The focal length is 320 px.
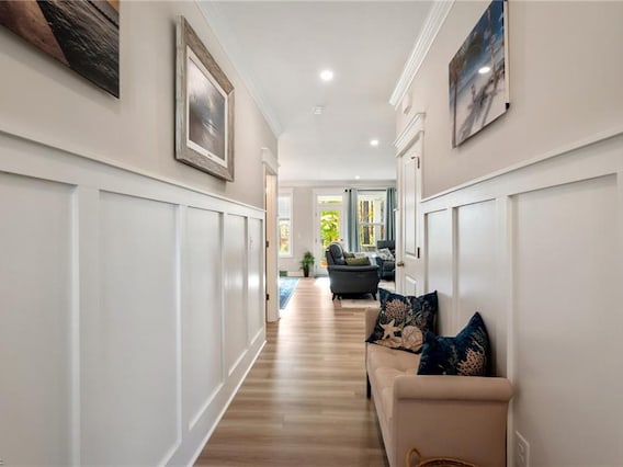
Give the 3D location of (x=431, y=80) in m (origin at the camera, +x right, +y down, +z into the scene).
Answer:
(0.85, -1.08, 2.24)

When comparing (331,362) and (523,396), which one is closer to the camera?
(523,396)

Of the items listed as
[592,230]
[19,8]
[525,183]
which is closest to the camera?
[19,8]

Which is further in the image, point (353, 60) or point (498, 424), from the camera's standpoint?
point (353, 60)

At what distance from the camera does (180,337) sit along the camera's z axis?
5.20ft

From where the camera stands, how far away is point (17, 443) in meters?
0.77

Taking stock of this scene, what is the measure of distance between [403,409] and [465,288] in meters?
0.76

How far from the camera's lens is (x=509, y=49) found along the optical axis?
4.11 ft

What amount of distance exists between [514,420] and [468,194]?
1.01 m

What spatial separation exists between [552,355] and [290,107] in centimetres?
332

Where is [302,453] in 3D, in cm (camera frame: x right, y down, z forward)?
(-5, 122, 177)

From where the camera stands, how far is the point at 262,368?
2.88 m

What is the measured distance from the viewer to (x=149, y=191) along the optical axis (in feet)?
4.31

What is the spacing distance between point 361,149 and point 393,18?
3479 millimetres

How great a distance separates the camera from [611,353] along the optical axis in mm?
820

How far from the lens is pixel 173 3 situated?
1.58 meters

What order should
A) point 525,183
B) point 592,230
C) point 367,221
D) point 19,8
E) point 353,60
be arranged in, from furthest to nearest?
point 367,221
point 353,60
point 525,183
point 592,230
point 19,8

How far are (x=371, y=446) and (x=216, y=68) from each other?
8.07 feet

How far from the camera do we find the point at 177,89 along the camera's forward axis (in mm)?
1542

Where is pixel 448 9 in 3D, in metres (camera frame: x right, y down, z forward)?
(0.81, -1.33, 1.88)

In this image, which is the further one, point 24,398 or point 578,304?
point 578,304

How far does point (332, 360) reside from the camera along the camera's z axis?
3052 millimetres

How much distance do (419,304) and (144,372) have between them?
1.62 meters
